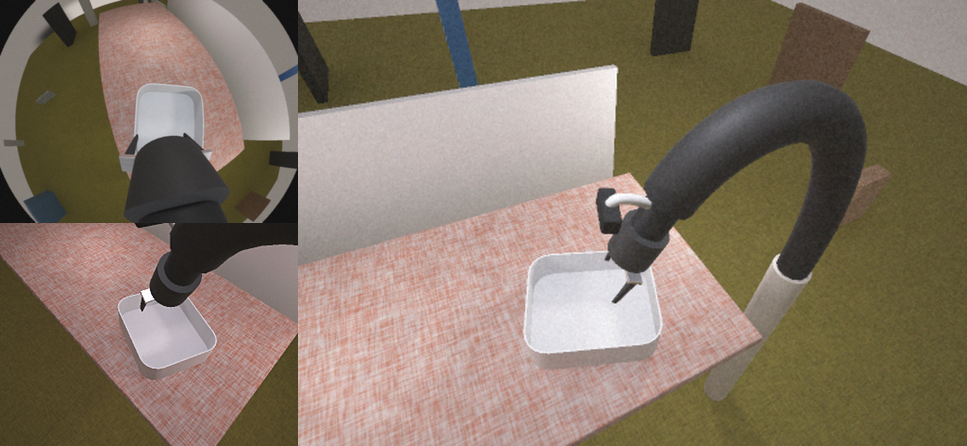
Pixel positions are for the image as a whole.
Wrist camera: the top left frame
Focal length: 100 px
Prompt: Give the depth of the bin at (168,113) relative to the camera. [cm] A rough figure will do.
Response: I'd estimate 36 cm.

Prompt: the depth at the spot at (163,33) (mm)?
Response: The depth is 440 mm.

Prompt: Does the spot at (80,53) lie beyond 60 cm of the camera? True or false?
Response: True.

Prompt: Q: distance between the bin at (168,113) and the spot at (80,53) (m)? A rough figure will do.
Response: I'd say 1.96 m.

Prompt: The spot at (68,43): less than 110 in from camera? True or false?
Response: True.

